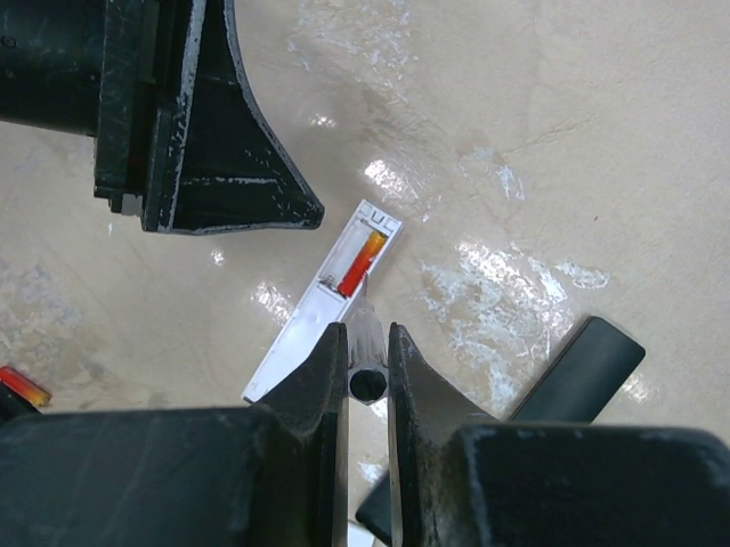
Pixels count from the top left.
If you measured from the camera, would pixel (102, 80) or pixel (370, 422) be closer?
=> pixel (102, 80)
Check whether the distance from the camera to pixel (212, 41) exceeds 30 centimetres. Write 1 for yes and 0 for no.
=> 0
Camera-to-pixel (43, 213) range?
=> around 33.3 centimetres
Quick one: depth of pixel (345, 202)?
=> around 30.1 centimetres
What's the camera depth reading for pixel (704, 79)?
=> around 27.0 centimetres
